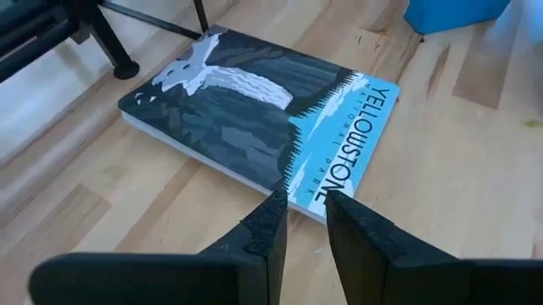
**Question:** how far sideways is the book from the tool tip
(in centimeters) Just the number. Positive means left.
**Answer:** 1.7

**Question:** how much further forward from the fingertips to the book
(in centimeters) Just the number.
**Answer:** 14.5

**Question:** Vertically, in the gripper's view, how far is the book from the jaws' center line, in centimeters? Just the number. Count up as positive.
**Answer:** 0.8

